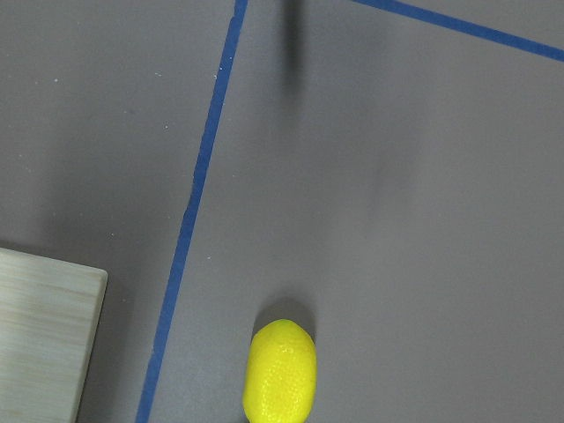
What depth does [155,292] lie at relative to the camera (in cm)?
32.2

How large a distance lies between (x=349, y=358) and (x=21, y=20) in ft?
1.220

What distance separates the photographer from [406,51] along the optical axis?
1.109 ft

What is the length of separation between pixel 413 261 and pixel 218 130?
19.2 cm

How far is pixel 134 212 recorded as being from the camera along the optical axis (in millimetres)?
321

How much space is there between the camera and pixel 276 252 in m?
0.329

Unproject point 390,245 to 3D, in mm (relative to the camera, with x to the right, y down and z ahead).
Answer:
(89, 29, 337)

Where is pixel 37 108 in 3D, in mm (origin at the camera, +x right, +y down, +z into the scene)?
(-190, -79, 315)

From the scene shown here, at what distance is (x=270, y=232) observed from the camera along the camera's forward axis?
32.9 centimetres

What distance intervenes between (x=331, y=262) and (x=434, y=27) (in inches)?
8.40

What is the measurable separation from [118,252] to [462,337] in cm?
29.0

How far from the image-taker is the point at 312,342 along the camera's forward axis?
311 mm

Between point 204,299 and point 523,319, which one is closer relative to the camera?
point 204,299

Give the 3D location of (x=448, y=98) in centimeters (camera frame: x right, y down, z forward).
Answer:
(13.8, -9.4, 34.1)

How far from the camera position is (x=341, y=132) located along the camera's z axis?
13.13 inches

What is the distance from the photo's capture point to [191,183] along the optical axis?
32.4 centimetres

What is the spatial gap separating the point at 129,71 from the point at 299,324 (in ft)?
0.794

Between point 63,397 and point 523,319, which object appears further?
point 523,319

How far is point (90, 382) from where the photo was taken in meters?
0.318

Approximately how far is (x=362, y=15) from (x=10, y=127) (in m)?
0.293

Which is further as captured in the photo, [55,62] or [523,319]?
[523,319]
